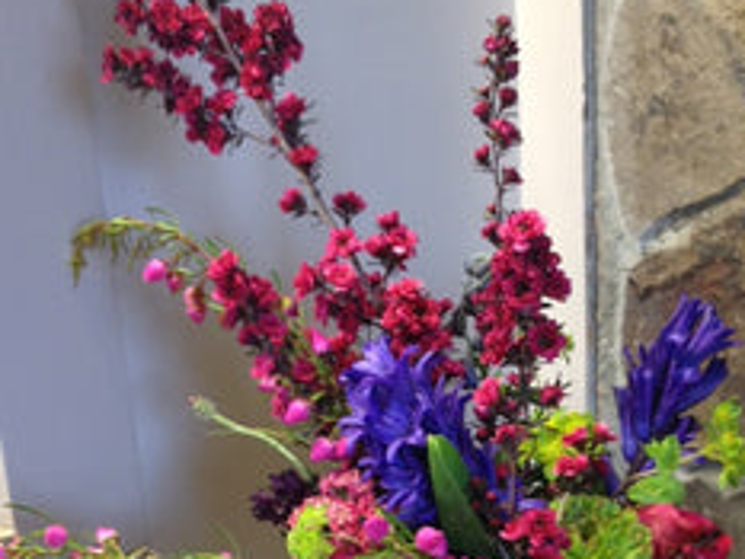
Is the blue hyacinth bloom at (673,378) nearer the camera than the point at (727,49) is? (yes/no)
yes
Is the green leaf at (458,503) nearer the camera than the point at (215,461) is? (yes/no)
yes
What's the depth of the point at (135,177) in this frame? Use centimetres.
~147.2 centimetres
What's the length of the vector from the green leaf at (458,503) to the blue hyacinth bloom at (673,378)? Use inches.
~5.5 inches
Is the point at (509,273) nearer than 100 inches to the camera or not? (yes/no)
yes
